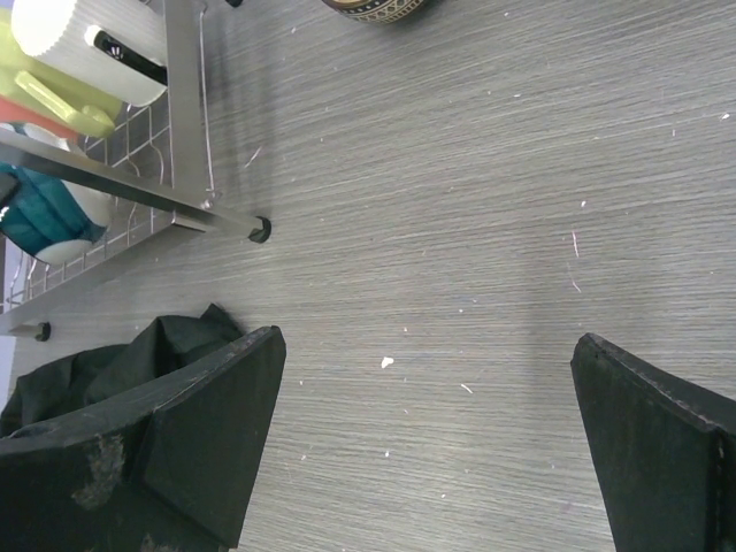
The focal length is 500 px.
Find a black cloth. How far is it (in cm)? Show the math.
Pixel: (98, 373)
Edges: (2, 413), (229, 317)
Apparent size = √((229 - 2)² + (413 - 317)²) = 246 px
Physical size ≈ 22.3 cm
Distance from the camera = focal length × physical size / apparent size = 500 × 22.3 / 246 = 45.3 cm
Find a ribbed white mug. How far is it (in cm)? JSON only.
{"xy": [98, 39], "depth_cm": 39.1}
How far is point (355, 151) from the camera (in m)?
0.40
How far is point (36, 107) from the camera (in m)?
0.45
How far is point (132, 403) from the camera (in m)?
0.09
